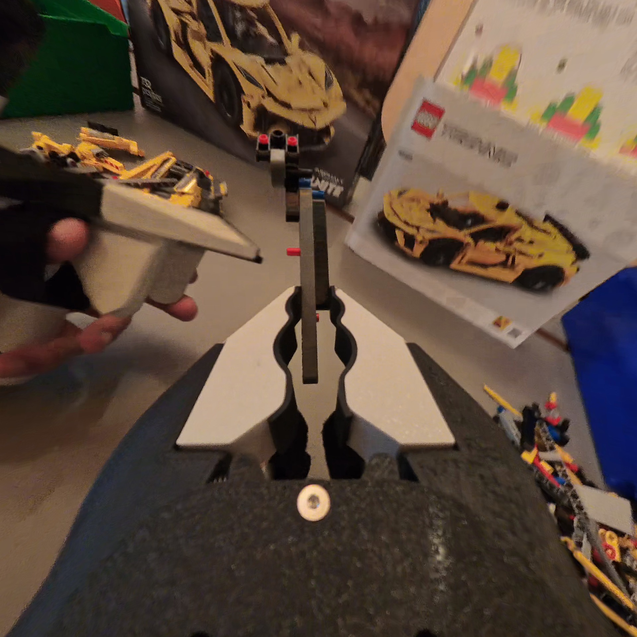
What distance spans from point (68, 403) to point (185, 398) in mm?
173

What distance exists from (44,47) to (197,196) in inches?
10.60

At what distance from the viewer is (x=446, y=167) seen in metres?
0.280

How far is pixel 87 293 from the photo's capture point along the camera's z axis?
125mm

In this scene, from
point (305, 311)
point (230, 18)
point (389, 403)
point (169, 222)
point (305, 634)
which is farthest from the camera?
point (230, 18)

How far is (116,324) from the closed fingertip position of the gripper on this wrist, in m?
0.121

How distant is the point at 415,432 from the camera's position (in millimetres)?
66

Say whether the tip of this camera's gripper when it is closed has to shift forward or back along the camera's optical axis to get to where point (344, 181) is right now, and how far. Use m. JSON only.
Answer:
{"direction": "forward", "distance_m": 0.259}

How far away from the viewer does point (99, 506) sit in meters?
0.053

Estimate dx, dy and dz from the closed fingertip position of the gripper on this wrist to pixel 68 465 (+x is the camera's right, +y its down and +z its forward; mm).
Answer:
(-151, 104, 10)

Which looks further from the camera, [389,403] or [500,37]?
[500,37]

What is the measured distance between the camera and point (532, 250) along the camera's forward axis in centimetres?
29.2

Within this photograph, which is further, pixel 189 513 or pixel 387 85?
pixel 387 85

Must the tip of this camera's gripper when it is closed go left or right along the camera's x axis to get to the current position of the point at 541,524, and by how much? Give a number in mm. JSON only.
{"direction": "right", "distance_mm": 43}

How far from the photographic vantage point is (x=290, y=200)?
0.522ft

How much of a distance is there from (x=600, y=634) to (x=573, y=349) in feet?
1.539

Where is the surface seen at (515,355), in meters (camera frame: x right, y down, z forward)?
(0.254, 0.048, 0.345)

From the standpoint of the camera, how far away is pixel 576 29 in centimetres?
24.7

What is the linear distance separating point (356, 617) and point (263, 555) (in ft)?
0.052

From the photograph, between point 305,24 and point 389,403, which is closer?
point 389,403

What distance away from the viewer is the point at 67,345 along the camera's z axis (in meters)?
0.153

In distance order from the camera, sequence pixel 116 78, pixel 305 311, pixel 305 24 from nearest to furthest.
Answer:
1. pixel 305 311
2. pixel 305 24
3. pixel 116 78

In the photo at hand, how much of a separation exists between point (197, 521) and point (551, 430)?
363 millimetres

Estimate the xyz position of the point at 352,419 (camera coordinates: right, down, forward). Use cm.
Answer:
(0.9, 2.6, 7.0)

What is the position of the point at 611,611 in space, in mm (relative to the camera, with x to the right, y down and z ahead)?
(182, 182, 166)

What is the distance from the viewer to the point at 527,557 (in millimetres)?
46

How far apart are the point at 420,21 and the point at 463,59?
0.238 feet
